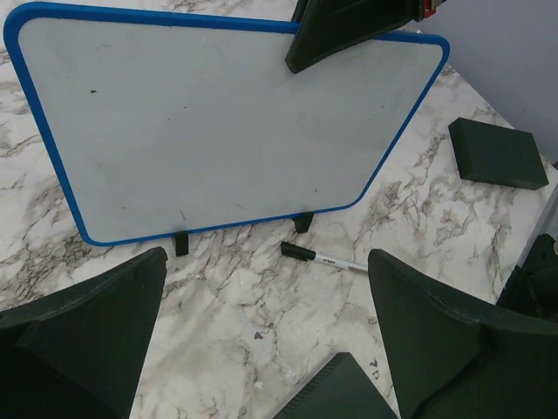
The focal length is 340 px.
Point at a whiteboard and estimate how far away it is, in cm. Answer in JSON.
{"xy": [179, 126], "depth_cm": 24.1}
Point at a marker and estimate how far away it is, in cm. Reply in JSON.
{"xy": [291, 250], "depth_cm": 38.7}
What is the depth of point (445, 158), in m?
0.535
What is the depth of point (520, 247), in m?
0.515
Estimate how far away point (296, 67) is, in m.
0.227
